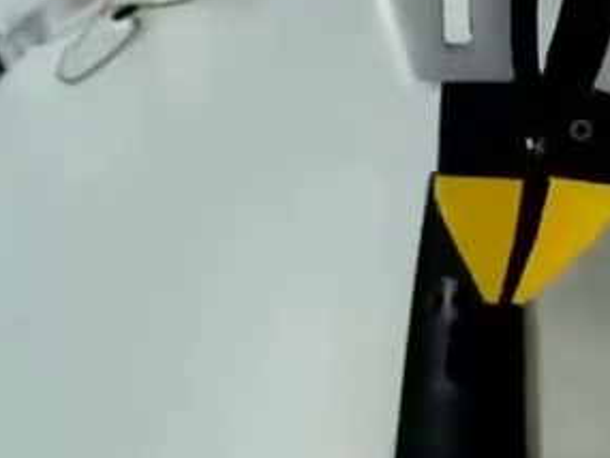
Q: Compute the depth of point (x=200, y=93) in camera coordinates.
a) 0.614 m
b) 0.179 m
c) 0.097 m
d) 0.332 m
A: d
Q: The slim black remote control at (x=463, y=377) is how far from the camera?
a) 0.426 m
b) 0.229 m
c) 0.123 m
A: c
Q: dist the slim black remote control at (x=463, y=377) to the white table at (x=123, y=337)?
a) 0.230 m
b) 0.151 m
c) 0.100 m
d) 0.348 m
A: b
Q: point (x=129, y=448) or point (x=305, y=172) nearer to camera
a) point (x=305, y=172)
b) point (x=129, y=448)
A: b
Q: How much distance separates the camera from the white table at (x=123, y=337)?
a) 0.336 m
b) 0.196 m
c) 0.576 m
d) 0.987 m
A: b
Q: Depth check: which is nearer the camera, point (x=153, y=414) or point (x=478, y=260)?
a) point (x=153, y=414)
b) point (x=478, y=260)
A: b
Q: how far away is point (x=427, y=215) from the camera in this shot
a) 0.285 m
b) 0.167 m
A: b
